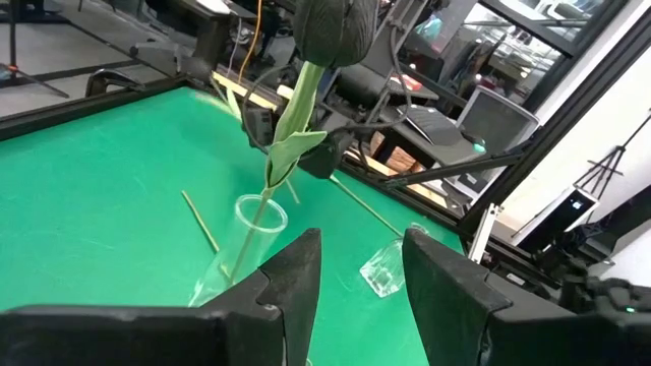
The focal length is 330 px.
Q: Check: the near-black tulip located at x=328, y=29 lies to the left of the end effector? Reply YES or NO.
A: YES
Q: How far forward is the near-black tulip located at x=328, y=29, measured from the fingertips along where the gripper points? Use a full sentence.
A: The forward offset of the near-black tulip located at x=328, y=29 from the gripper's fingertips along the tool axis is 0.052 meters.
